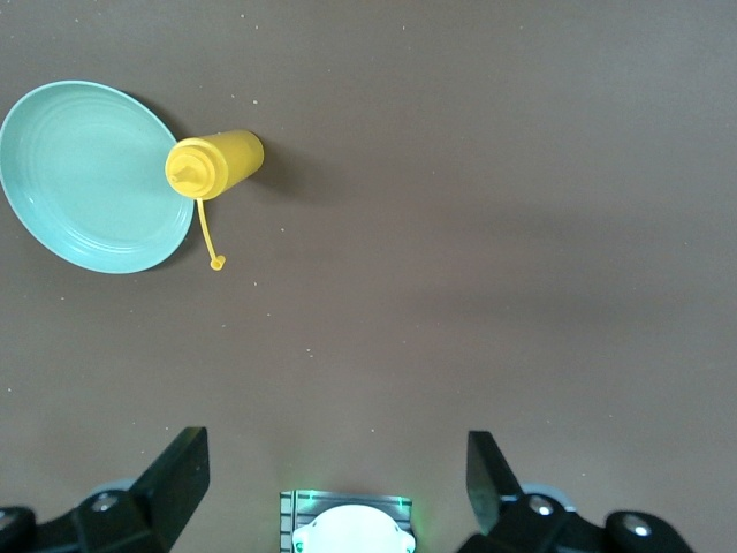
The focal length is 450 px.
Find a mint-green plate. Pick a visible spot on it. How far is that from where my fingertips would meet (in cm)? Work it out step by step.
Where the fingertips would meet: pixel (342, 440), depth ≈ 16.4 cm
Mint-green plate: pixel (81, 173), depth ≈ 47.4 cm
Forward = object depth - fingertip depth = 47.4 - 16.4 = 31.0 cm
Right of the fingertips ≈ -30.1 cm
Down from the fingertips ≈ -17.3 cm
Distance = √(forward² + right² + down²) = √(31.0² + (-30.1)² + (-17.3)²) = 46.5 cm
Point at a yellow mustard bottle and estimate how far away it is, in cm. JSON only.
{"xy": [213, 165], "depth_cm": 33.8}
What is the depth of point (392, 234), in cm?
50.5
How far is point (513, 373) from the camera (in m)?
0.576
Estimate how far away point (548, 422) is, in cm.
60.6
